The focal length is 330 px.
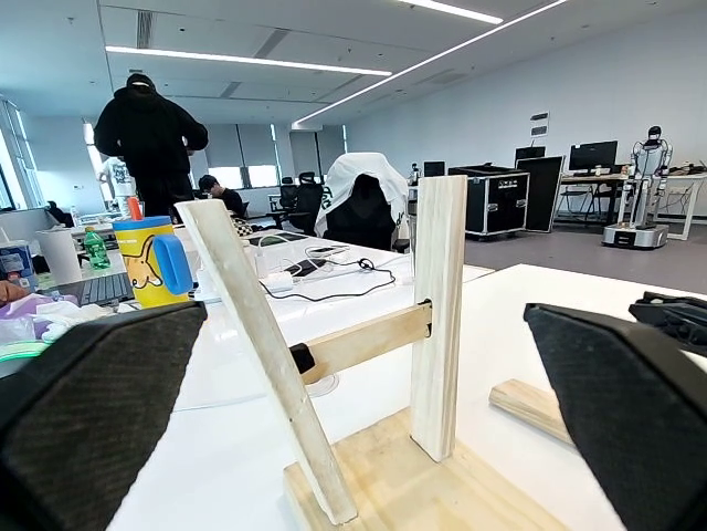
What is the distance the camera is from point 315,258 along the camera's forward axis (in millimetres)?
1064

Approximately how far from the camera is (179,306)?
79mm

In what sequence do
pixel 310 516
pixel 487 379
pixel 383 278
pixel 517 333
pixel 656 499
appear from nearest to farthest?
pixel 656 499
pixel 310 516
pixel 487 379
pixel 517 333
pixel 383 278

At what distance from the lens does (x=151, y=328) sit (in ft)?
0.225

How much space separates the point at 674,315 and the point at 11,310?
941mm

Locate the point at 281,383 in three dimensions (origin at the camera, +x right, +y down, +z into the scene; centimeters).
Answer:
(-4.5, 5.2, 18.7)

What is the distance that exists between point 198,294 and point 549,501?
740 millimetres

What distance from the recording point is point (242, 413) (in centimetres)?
37.4

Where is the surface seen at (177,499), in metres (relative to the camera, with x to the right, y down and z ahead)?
(-0.151, 0.172, 0.275)

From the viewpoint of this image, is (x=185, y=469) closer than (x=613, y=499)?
No

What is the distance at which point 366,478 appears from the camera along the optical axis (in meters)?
0.251

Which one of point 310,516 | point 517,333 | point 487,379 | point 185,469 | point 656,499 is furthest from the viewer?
point 517,333

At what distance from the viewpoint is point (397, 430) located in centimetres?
29.5

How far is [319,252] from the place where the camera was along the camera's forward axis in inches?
44.51

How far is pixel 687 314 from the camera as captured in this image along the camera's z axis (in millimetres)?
230

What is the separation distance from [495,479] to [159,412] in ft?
0.814

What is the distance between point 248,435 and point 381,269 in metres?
0.625

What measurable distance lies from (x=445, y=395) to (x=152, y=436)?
0.221 metres

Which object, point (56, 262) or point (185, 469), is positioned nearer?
point (185, 469)

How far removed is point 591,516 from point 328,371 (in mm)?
212

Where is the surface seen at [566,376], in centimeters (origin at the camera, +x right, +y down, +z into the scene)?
(4.4, 1.8, 7.2)

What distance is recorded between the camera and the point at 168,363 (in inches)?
2.91

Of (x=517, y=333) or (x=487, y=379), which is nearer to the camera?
(x=487, y=379)
